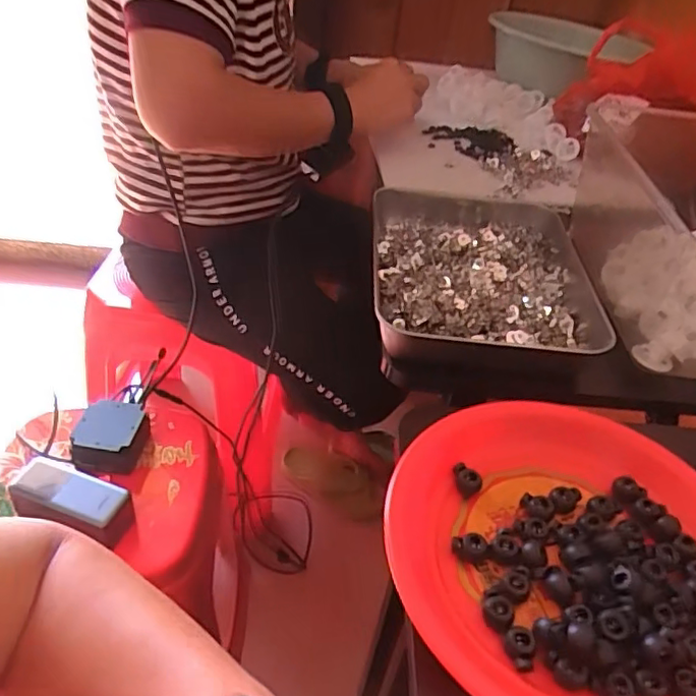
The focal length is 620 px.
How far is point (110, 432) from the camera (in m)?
0.769
